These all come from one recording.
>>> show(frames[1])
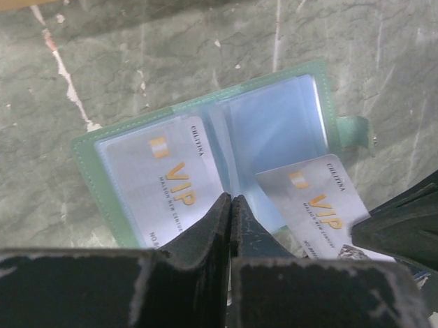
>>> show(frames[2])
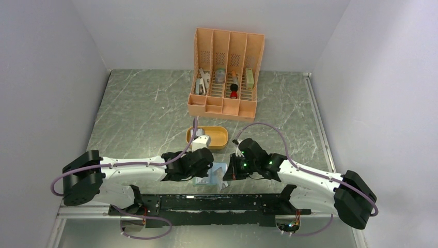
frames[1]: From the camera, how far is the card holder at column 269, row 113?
18.2 centimetres
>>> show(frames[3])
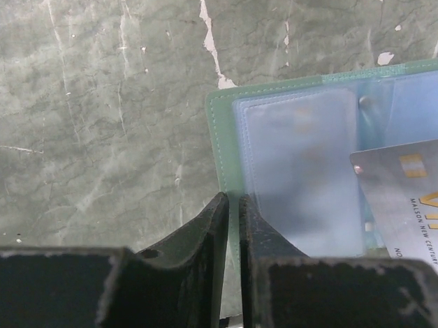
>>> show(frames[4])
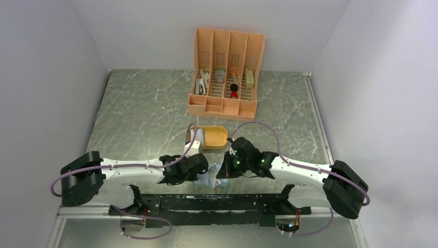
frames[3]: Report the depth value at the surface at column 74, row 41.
14.3 centimetres
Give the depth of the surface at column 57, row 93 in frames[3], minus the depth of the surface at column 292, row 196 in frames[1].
-2.4 centimetres
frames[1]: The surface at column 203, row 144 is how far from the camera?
17.8 centimetres
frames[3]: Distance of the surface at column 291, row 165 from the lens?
14.8 centimetres
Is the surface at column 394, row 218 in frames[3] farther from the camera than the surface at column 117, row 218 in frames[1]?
no
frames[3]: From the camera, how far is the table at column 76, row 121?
15.3 centimetres
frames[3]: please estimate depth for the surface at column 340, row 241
15.9 centimetres
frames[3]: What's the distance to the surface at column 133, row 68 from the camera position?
14.6 centimetres
